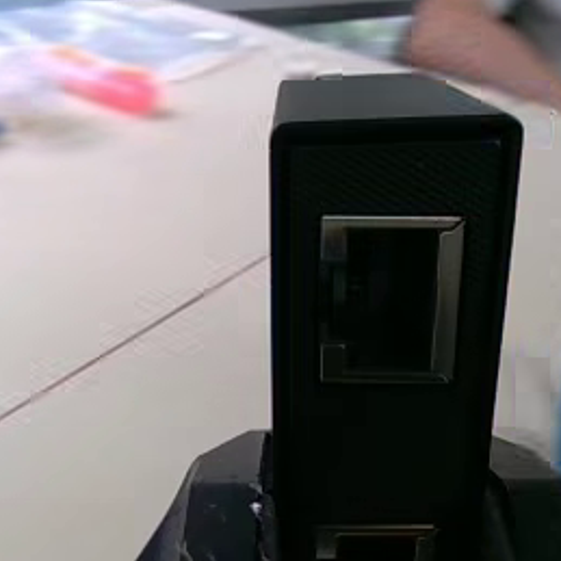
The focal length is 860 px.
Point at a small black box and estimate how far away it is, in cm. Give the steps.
Pixel: (395, 170)
Opposite edges: (274, 387), (494, 387)
Apparent span = 494 - 274 = 220 px
Real span ≈ 2.0 cm
Distance from the camera = focal length * real span / apparent span = 860 * 2.0 / 220 = 7.8 cm
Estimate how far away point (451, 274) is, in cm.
7.4
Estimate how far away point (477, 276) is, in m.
0.074
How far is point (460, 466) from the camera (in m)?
0.079
